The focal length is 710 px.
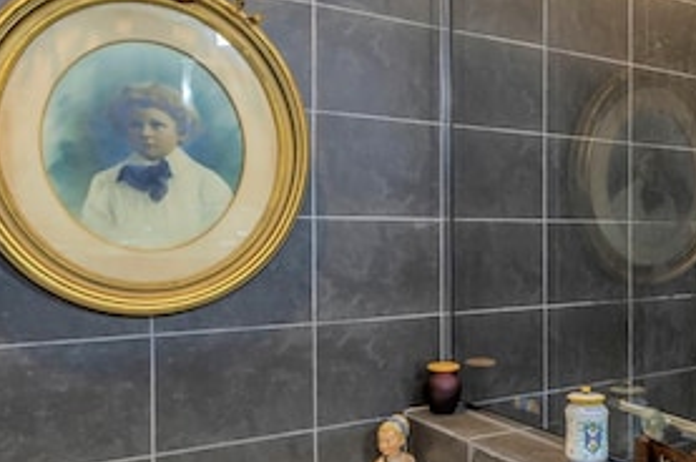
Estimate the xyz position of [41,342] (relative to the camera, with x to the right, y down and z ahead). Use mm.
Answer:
(-622, 247, 1673)

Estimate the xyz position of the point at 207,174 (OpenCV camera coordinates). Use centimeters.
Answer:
(-30, -12, 179)

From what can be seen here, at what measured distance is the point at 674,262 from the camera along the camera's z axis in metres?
1.67

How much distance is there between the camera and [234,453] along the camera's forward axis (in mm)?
1794

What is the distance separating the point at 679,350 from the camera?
1.52 m

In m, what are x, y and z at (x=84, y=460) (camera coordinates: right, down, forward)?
(-0.56, 0.51, 1.68)

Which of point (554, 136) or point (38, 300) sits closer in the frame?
point (38, 300)

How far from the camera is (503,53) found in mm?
2030

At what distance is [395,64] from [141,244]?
0.81 metres

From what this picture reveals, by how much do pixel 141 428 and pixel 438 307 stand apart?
810 millimetres

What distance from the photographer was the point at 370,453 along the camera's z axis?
1.91 meters

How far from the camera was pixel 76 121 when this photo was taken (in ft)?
5.59

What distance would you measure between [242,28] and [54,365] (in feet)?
2.85

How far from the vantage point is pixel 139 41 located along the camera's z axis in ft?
5.79

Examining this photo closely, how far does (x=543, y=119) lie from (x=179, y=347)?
114 cm

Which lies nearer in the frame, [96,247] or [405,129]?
[96,247]

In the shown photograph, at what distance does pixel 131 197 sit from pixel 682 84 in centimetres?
133

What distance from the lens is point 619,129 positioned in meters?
1.95

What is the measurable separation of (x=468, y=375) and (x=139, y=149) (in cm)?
100

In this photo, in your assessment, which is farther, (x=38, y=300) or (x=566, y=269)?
(x=566, y=269)

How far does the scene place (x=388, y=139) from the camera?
199 centimetres
